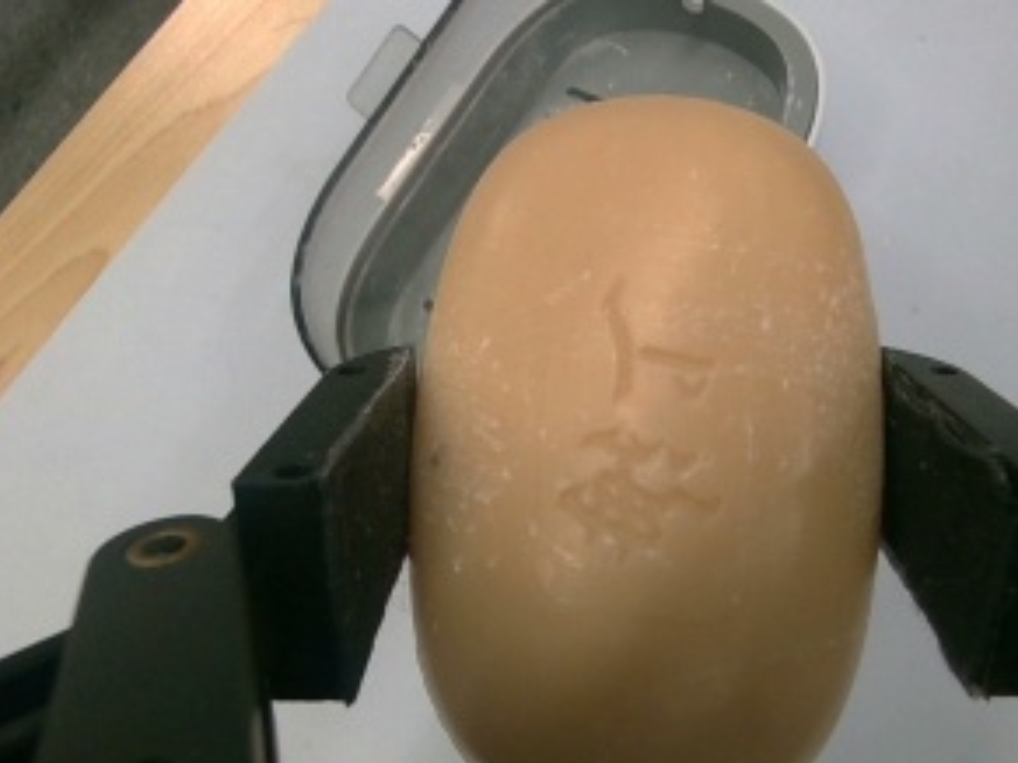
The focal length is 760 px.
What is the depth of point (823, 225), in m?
0.09
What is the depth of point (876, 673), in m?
0.19
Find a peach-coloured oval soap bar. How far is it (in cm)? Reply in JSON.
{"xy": [645, 470], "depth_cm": 7.8}
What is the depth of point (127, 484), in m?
0.22
